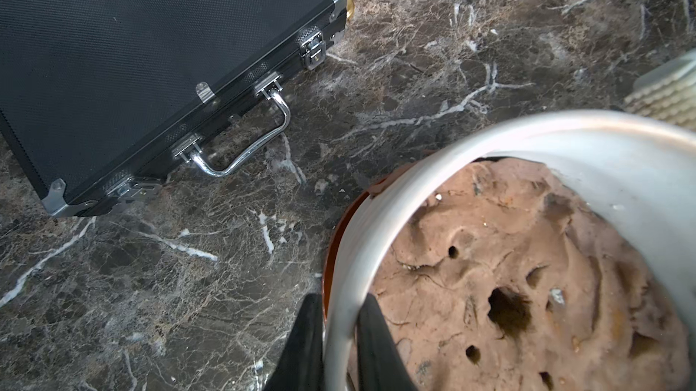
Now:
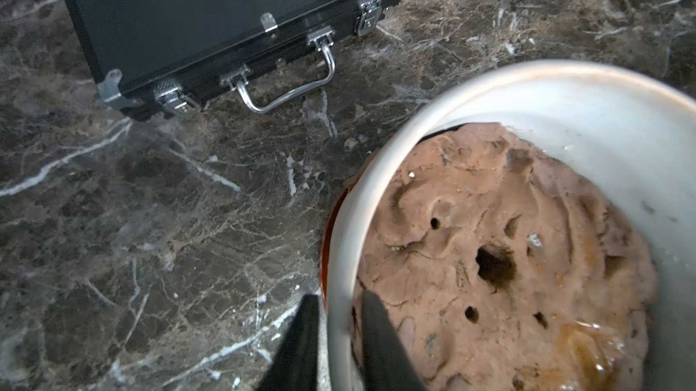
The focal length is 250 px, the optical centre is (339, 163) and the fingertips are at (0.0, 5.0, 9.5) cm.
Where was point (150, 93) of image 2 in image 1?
[100, 192]
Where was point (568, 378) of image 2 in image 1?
out of view
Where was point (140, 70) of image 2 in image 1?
[83, 174]
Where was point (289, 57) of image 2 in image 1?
[241, 110]
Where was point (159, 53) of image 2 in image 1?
[99, 151]
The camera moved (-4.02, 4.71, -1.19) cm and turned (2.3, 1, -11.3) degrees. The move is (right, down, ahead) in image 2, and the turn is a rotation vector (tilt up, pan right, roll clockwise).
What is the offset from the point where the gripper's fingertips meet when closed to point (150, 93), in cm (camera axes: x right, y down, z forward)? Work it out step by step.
Same point in image 1: (100, 192)
Lens distortion: small
With the camera's turn undone = (100, 192) rotated by (-2.3, -1, 11.3) degrees = (89, 154)
Parallax in x = 89 - 150 = -61 px
Pixels from centre = 89 - 339 = -250 px
Depth = (focal length × move right - pixels from centre × move ahead) / parallax = (250 × (-4.02) - (-250) × (-1.19)) / (-61) = (-1005 - 297.5) / (-61) = -1302.5 / (-61) = 21.4 cm
Right of the camera ≈ -16.3 cm
Down from the camera ≈ -5.6 cm
Offset = (right, down, depth) - fingertips = (-16.3, -5.6, 21.4) - (0.0, 5.0, 9.5) = (-16.3, -10.6, 11.9) cm
Would closing now pinch that exact spot? no
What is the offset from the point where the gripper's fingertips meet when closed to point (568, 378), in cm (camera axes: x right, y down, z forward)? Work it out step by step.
Same point in image 1: out of view, so can't triangulate
Depth by eye ≈ 12.7 cm
Right of the camera ≈ 11.7 cm
Down from the camera ≈ 10.3 cm
Offset = (right, down, depth) - fingertips = (11.7, 10.3, 12.7) - (0.0, 5.0, 9.5) = (11.7, 5.3, 3.2) cm
Would closing now pinch that exact spot? no
